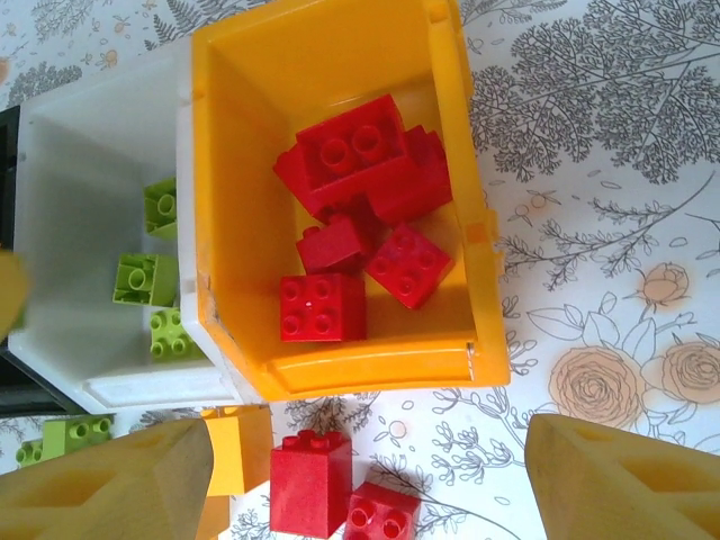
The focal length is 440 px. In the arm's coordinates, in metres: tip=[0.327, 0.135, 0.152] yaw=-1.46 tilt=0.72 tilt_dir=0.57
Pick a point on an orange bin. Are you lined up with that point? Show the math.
Orange bin: pixel (339, 46)
Where the gripper would land, going straight down: (464, 388)
Gap right in the picture: about -0.042 m
Gap up in the picture: about 0.166 m
Picture right, in the arm's axes = (cos(yaw), sin(yaw)) = (cos(-1.46), sin(-1.46)) = (0.111, -0.994)
Picture up, in the arm's axes = (-sin(yaw), cos(yaw)) = (0.994, 0.111)
Move = gap right * picture right + gap up * picture up = -0.042 * (0.111, -0.994) + 0.166 * (0.994, 0.111) = (0.160, 0.060) m
New position = tip + move = (0.327, 0.135) + (0.160, 0.060) = (0.487, 0.195) m
Distance to move = sqrt(0.160^2 + 0.060^2) = 0.171 m
Lined up (within 0.02 m)? 0.171 >= 0.02, so no
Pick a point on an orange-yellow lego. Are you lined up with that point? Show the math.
Orange-yellow lego: pixel (239, 449)
Where the gripper would land, going straight down: (464, 388)
Gap right in the picture: about -0.111 m
Gap up in the picture: about -0.029 m
Picture right, in the arm's axes = (cos(yaw), sin(yaw)) = (cos(-1.46), sin(-1.46)) = (0.111, -0.994)
Picture up, in the arm's axes = (-sin(yaw), cos(yaw)) = (0.994, 0.111)
Move = gap right * picture right + gap up * picture up = -0.111 * (0.111, -0.994) + (-0.029) * (0.994, 0.111) = (-0.041, 0.107) m
New position = tip + move = (0.327, 0.135) + (-0.041, 0.107) = (0.286, 0.242) m
Distance to move = sqrt((-0.041)^2 + 0.107^2) = 0.115 m
Lined up (within 0.02 m)? 0.115 >= 0.02, so no
